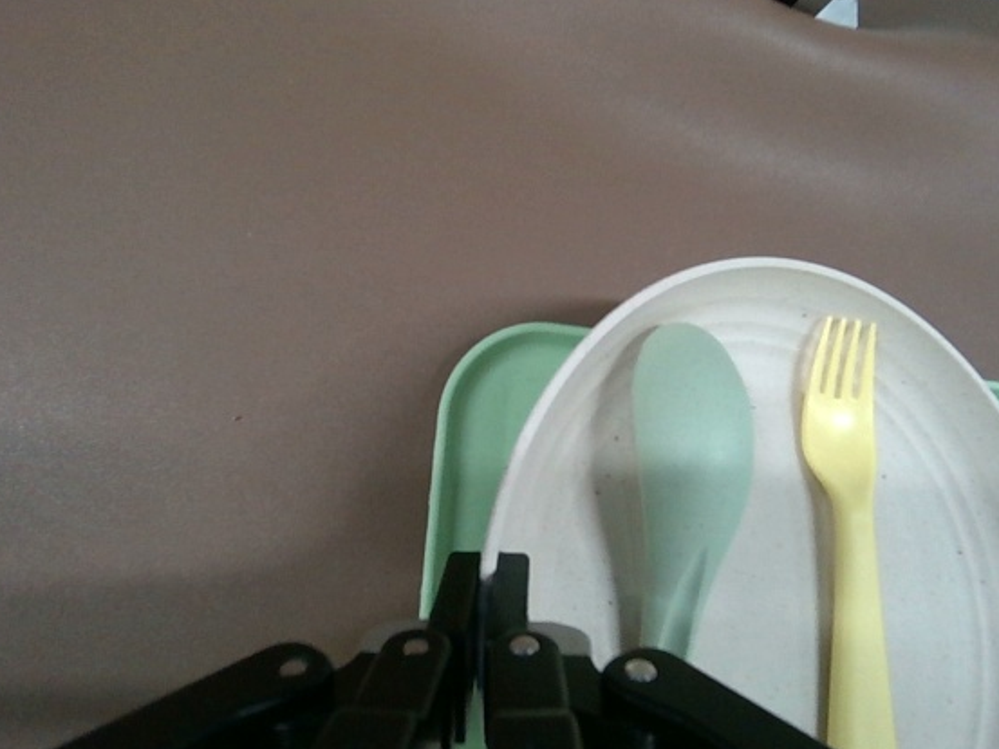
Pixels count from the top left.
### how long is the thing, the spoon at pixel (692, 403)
2.8 inches, roughly.

